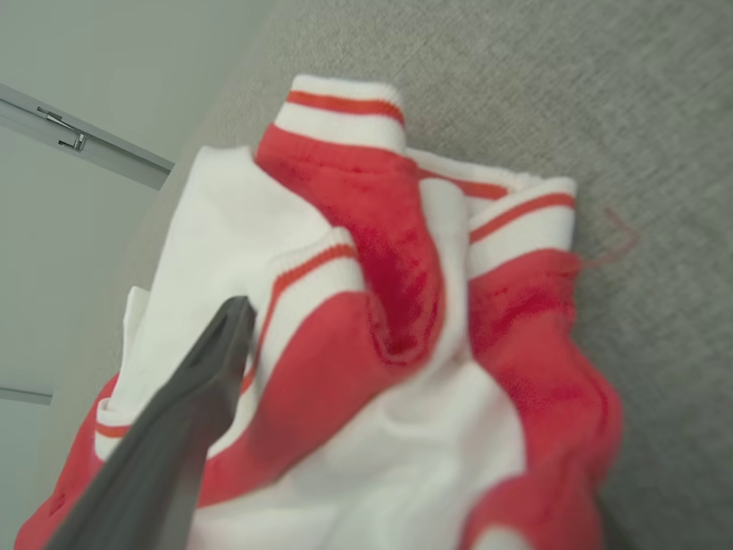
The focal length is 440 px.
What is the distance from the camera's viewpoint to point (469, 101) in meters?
0.113

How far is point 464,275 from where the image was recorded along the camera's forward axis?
0.089 m

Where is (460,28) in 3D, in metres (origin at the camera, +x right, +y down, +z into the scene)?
(0.026, -0.068, 0.122)

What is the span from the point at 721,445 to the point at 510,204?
5.1cm

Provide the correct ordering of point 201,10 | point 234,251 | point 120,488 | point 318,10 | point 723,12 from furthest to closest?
point 201,10, point 318,10, point 234,251, point 723,12, point 120,488

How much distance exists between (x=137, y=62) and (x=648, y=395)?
2.341 ft

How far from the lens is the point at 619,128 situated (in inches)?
3.43

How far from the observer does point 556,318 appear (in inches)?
3.24

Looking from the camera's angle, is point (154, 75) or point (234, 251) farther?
point (154, 75)

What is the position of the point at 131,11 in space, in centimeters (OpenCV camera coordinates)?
(-30.6, -34.7, 54.0)

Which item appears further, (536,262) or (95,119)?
(95,119)

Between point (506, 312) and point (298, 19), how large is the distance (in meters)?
0.194

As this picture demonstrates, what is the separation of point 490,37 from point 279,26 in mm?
160

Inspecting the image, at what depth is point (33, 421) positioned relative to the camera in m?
1.215

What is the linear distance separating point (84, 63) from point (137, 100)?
8.4 centimetres

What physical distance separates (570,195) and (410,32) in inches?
3.25

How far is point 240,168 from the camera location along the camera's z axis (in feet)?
0.363

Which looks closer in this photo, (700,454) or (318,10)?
(700,454)

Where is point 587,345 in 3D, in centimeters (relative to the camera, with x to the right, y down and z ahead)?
(4.1, 1.3, 8.5)

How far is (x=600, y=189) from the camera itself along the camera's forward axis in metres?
0.088

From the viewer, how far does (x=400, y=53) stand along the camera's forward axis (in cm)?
13.8

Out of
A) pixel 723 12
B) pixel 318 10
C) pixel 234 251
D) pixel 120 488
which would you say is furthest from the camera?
pixel 318 10

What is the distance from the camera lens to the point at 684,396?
0.242 ft
